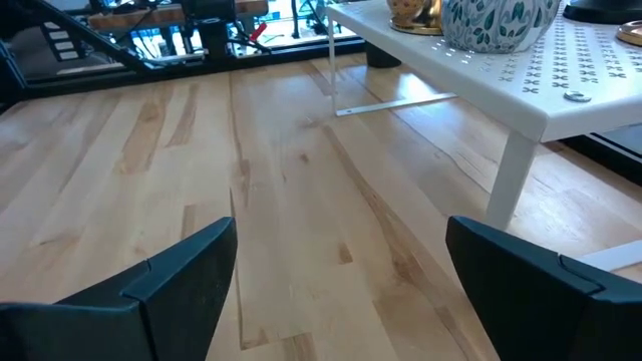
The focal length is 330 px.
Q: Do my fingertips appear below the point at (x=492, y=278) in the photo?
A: No.
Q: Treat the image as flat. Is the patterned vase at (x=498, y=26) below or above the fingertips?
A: Above.
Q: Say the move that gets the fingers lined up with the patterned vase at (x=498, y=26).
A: Right 87 millimeters, up 73 millimeters.
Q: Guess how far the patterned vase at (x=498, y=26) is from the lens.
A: 178 millimeters.
